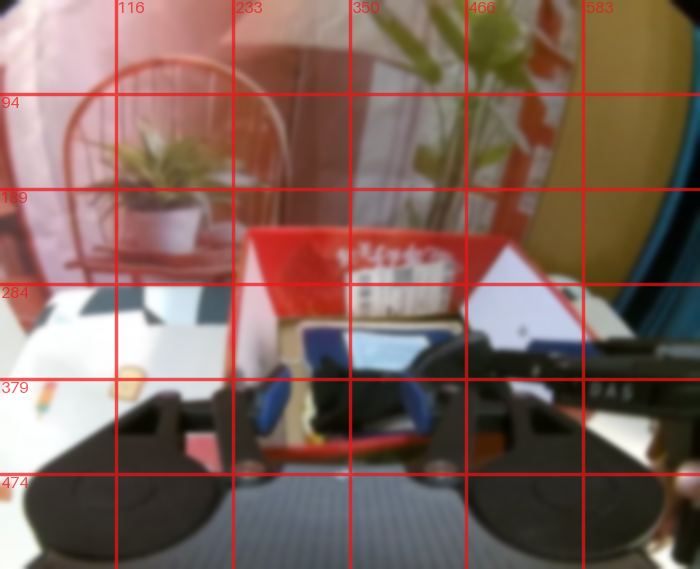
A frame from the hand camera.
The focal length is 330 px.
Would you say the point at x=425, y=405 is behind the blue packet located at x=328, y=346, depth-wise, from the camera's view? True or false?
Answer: false
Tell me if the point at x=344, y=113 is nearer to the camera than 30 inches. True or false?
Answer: true
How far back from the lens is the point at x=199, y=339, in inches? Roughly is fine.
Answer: 13 inches
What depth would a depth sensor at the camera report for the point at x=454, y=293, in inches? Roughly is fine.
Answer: 15 inches
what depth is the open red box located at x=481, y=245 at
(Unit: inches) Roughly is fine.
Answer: 14 inches
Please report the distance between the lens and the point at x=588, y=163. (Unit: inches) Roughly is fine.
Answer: 19 inches
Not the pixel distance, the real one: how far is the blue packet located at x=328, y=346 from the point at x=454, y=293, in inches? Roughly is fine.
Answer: 6 inches
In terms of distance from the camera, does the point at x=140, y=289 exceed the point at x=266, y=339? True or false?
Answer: true
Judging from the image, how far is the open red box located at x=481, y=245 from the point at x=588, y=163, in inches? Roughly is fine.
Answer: 17 inches
